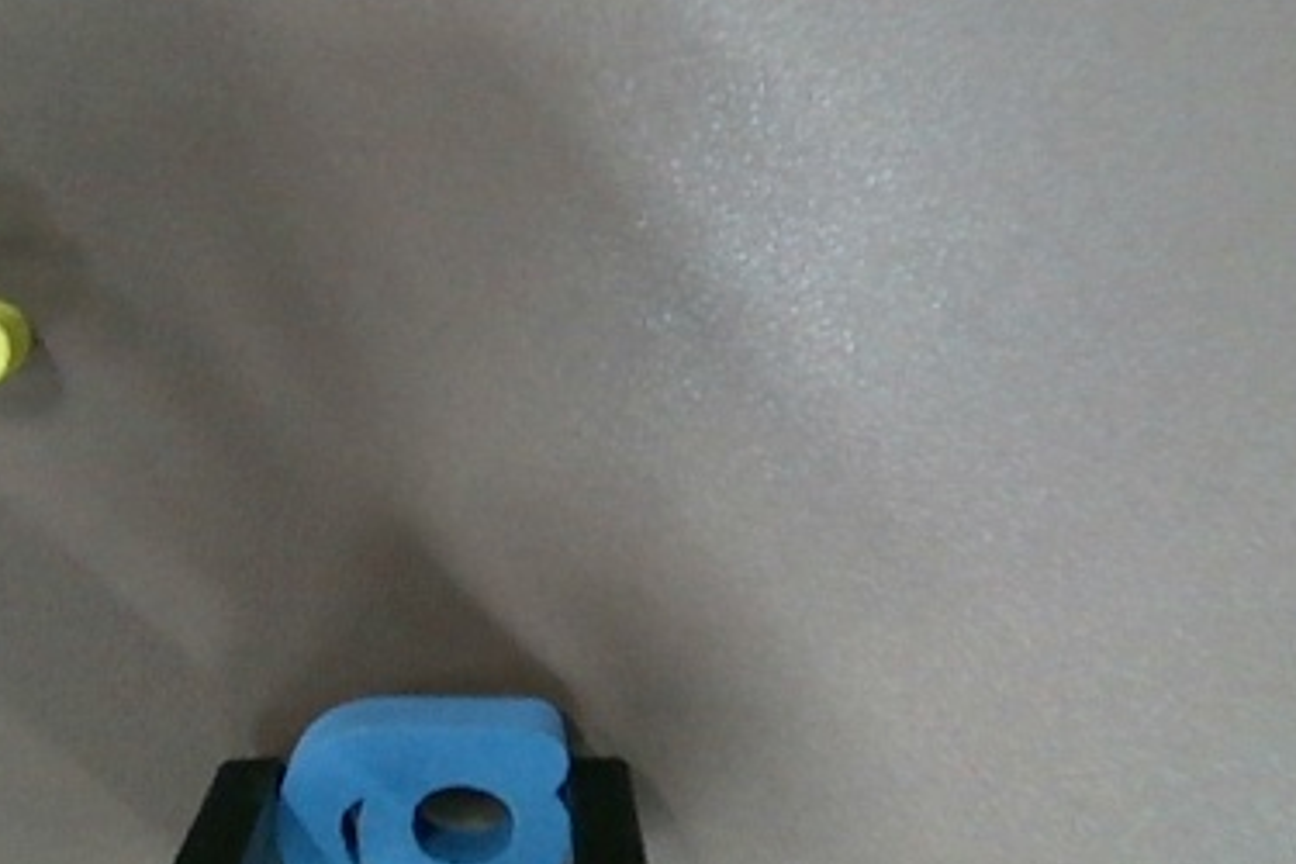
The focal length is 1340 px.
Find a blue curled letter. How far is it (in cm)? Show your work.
Pixel: (361, 775)
Edge pixels: (285, 808), (565, 808)
Span in pixels = 565 - 285 = 280 px
Physical span ≈ 3.1 cm
Depth = focal length * physical span / span in pixels = 1340 * 3.1 / 280 = 14.8 cm
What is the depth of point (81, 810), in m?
0.156
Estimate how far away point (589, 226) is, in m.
0.145
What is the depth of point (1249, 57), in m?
0.144
